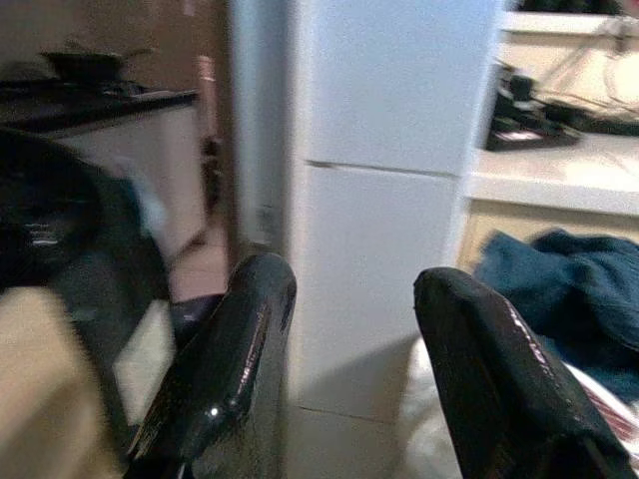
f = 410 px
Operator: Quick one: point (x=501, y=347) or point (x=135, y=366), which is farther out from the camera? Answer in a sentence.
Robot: That's point (x=135, y=366).
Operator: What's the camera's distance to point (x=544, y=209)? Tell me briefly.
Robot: Somewhere near 53.3 centimeters.
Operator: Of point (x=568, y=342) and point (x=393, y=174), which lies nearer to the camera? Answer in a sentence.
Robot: Point (x=393, y=174) is closer.
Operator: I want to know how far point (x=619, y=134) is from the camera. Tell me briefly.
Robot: 84.9 centimeters.
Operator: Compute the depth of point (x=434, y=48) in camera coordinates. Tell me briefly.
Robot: About 25.8 centimeters.
